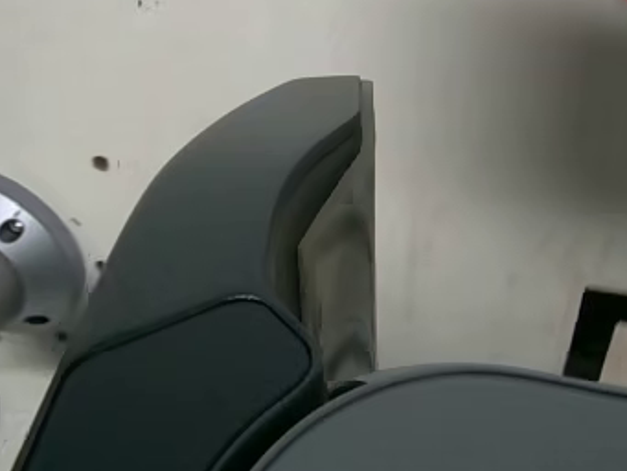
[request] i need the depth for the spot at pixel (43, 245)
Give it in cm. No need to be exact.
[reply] Approx. 38 cm.
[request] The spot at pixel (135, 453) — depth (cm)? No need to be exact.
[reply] Approx. 7 cm.
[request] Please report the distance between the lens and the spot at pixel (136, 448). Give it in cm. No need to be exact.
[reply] Approx. 7 cm.
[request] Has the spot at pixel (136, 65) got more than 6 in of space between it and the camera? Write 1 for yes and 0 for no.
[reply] 1
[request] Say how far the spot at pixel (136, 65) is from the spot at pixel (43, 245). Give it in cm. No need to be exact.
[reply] Approx. 12 cm.
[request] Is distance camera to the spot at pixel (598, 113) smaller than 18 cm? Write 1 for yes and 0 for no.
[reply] 0
